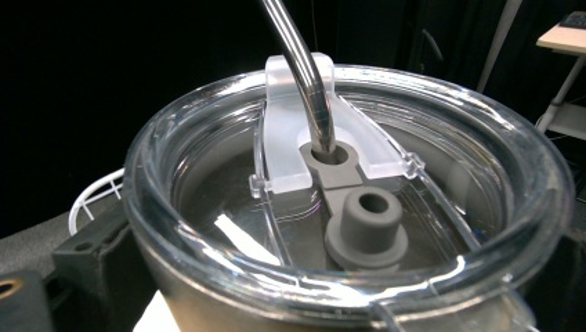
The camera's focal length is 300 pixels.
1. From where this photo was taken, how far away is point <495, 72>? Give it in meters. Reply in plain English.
Somewhere near 1.62 m.
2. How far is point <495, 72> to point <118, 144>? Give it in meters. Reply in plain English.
Around 1.90 m, point to point.
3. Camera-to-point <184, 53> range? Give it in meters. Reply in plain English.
1.20 m from the camera.
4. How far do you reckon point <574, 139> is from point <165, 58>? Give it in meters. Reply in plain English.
It's about 1.98 m.
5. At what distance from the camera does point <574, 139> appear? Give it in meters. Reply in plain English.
Its depth is about 1.51 m.
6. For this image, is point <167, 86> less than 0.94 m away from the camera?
No
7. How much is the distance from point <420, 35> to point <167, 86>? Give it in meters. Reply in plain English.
It comes to 1.11 m.
